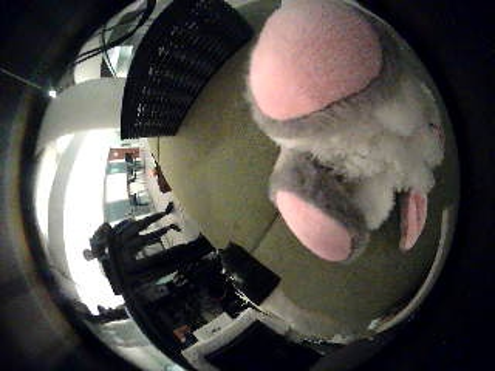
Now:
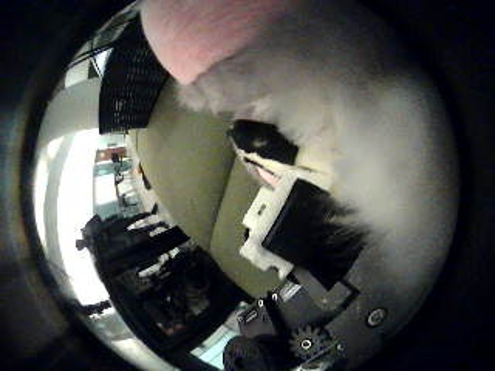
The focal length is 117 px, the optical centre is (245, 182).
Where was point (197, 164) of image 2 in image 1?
[248, 188]
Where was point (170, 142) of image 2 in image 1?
[210, 159]
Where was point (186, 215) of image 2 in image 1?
[222, 233]
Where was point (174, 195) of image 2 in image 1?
[209, 212]
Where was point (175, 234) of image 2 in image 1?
[201, 246]
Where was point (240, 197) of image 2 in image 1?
hidden
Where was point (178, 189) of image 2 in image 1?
[217, 207]
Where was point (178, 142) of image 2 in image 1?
[222, 161]
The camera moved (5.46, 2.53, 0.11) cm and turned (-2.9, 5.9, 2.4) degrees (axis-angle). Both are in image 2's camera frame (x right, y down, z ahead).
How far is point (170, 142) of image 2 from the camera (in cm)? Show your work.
Same point in image 1: (210, 159)
Lens distortion: too large to triangulate
Depth: about 18.3 cm
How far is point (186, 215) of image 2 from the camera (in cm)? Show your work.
Same point in image 1: (222, 233)
Lens distortion: too large to triangulate
Depth: about 20.9 cm
